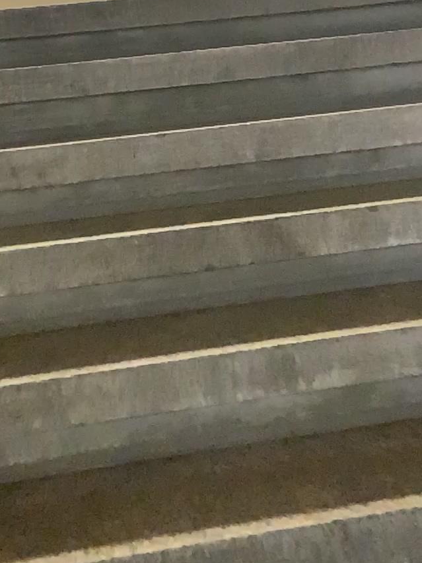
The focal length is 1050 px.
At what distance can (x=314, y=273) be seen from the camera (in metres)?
2.01

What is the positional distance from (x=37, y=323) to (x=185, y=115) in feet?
2.29

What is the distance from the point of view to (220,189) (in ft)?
7.21

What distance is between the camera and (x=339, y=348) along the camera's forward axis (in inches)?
68.3

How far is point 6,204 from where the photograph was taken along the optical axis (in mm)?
2128

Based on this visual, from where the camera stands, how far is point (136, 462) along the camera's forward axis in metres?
1.69

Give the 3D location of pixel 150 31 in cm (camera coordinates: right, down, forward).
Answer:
(-15, -64, 266)

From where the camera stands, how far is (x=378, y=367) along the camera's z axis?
1748mm

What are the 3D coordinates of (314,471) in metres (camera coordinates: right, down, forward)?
(0.15, 0.28, 1.60)

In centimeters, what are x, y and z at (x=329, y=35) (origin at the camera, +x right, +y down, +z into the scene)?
(30, -62, 261)

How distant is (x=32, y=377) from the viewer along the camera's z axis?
1.65 meters

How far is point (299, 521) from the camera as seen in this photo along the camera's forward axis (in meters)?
1.46

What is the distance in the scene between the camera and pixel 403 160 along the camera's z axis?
7.40ft
